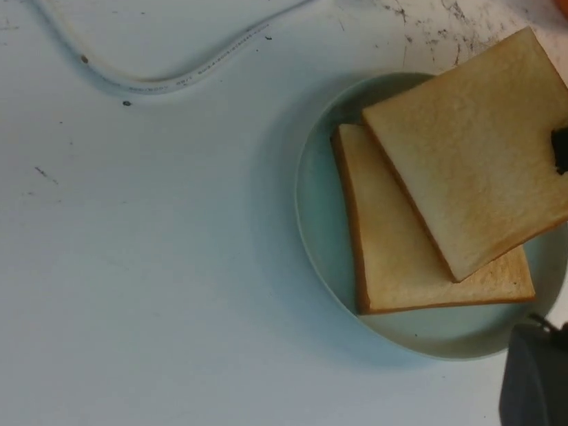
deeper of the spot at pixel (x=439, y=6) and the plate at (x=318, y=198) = The spot at pixel (x=439, y=6).
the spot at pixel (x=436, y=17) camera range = 18 in.
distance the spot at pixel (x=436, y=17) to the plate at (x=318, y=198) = 7 in.
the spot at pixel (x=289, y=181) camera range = 15 in.
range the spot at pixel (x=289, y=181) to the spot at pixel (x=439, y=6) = 8 in.
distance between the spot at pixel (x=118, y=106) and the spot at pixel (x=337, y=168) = 5 in.
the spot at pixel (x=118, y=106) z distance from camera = 14 in.
